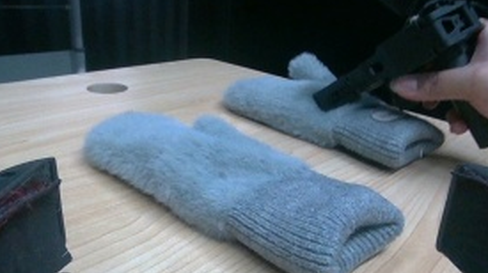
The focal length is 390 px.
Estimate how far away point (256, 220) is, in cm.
19.8
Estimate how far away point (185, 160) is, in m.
0.243
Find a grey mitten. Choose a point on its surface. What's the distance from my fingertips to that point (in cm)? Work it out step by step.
Where the fingertips would meet: at (247, 187), depth ≈ 11.4 cm
Grey mitten: at (314, 222), depth ≈ 18.2 cm
Ahead = object depth − fingertip depth = 18.2 − 11.4 = 6.8 cm
Right of the fingertips ≈ 3.8 cm
Down from the fingertips ≈ 2.1 cm
Total distance = √(ahead² + right² + down²) = √(6.8² + 3.8² + 2.1²) = 8.1 cm
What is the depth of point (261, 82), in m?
0.415
